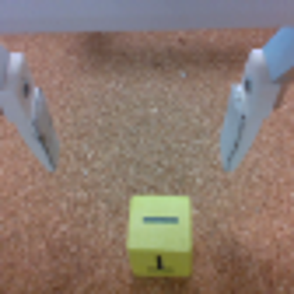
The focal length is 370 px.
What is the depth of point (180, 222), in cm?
20.2
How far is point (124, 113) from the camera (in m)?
0.31
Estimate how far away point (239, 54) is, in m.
0.35
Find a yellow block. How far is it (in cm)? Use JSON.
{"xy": [159, 243], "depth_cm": 19.6}
